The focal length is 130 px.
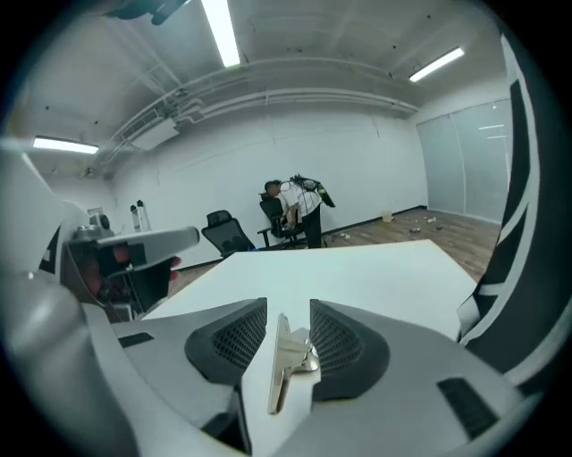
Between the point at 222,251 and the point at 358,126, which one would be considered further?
the point at 358,126

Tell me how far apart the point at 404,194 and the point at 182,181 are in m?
5.05

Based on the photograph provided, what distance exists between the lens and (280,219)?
2042 mm

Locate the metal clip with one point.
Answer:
(281, 366)

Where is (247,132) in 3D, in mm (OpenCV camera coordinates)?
(-733, -1837, 2080)

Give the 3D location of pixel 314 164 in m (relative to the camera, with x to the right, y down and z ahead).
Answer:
(0.512, -1.286, 2.363)

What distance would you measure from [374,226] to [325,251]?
2.66 meters

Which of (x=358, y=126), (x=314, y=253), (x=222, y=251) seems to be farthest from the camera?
(x=358, y=126)

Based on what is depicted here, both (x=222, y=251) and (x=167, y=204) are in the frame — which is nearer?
(x=222, y=251)

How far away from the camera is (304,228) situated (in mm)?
2007

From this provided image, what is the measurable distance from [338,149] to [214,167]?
7.920ft

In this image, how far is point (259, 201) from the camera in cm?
242.0

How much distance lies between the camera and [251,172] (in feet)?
7.47

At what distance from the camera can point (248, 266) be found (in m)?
0.55

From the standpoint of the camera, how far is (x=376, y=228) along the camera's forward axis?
2.46m

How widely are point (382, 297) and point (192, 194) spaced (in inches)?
116.90

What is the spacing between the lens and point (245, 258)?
637 millimetres

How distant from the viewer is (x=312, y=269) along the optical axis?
0.44 meters
